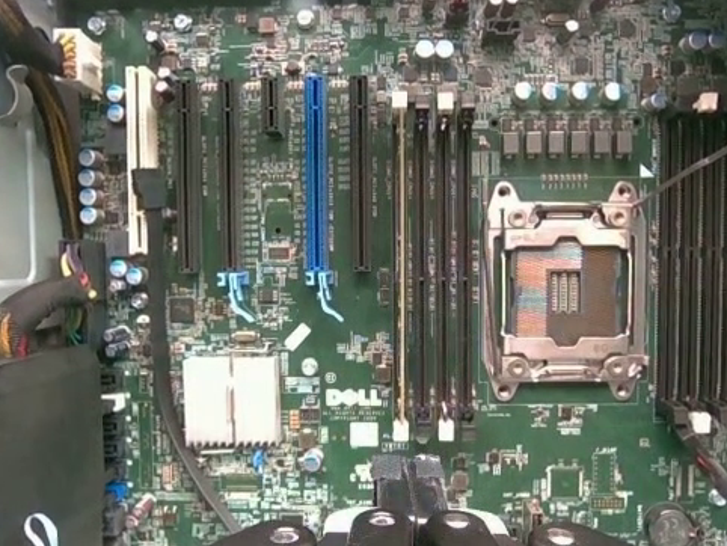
sensor-to-point at 208,134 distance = 28.8 cm
the point at 429,433 depth estimate = 27.4 cm
distance from the point at 715,58 to the point at 388,340 = 20.4 cm
the point at 201,18 z-depth = 28.8 cm
the point at 389,5 camera depth = 28.4 cm
the point at 388,340 z-depth = 28.6 cm
